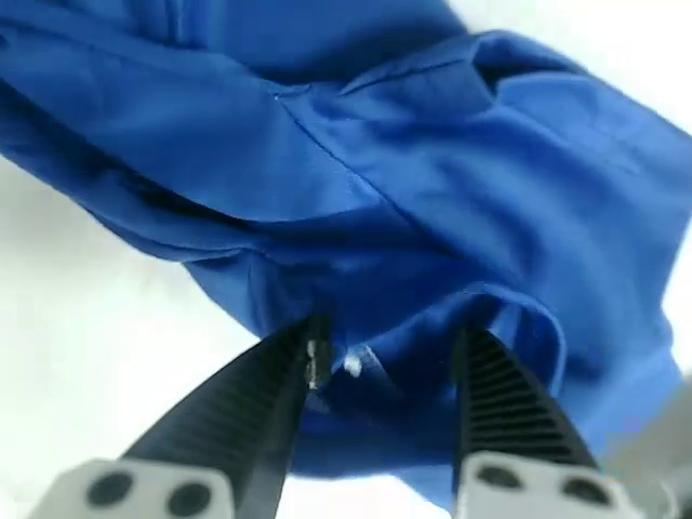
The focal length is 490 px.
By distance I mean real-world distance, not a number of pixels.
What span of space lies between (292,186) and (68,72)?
6.9 centimetres

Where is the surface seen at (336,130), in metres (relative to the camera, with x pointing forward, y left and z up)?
(0.137, 0.006, 0.037)

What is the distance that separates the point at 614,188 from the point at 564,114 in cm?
2.8

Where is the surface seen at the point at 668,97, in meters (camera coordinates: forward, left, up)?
(0.147, -0.094, 0.049)

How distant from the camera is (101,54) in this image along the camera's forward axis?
0.134 meters

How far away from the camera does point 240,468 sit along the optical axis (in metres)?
0.081

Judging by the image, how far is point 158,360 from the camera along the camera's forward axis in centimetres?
18.4

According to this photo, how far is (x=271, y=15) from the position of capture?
131mm

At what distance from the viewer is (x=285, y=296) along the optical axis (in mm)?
147

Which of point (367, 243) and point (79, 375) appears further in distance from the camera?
point (79, 375)

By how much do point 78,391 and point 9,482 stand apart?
0.065m

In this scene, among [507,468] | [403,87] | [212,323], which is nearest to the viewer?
[507,468]

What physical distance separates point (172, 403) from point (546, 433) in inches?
5.92

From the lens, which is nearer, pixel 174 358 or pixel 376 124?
pixel 376 124

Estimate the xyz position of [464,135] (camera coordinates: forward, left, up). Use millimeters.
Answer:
(138, -30, 35)

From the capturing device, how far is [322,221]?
0.147 m

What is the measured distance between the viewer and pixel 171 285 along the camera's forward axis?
0.561ft

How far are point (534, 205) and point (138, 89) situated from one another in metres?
0.117

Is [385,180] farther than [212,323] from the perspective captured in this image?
No

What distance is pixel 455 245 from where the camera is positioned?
144 mm

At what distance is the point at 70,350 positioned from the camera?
182 mm

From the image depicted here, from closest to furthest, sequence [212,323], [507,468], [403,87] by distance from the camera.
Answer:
[507,468]
[403,87]
[212,323]

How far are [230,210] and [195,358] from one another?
71 millimetres
